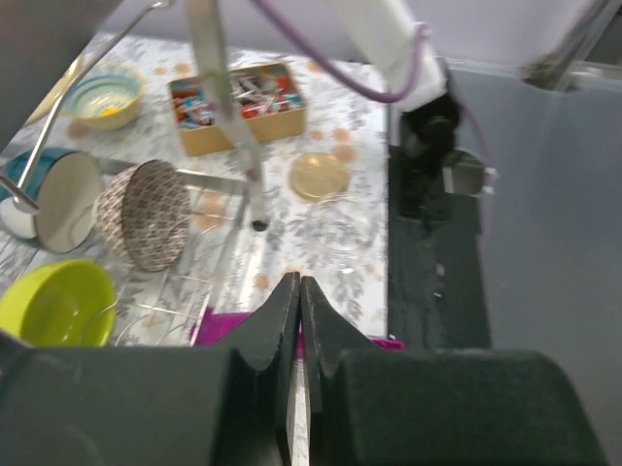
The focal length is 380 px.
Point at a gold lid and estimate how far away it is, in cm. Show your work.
Location: (318, 175)
Edge pixels: (290, 184), (345, 166)
Size in pixels = √((345 - 290)² + (184 - 166)²) = 58 px
True size ≈ 8.5 cm
Distance = focal length × true size / size in pixels = 380 × 8.5 / 58 = 55.7 cm
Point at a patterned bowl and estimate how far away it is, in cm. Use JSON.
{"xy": [104, 101], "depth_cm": 58.9}
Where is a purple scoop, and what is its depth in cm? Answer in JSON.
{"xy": [217, 325], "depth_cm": 42.6}
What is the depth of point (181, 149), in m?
0.566
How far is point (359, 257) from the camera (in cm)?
48.7
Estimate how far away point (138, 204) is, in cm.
38.7
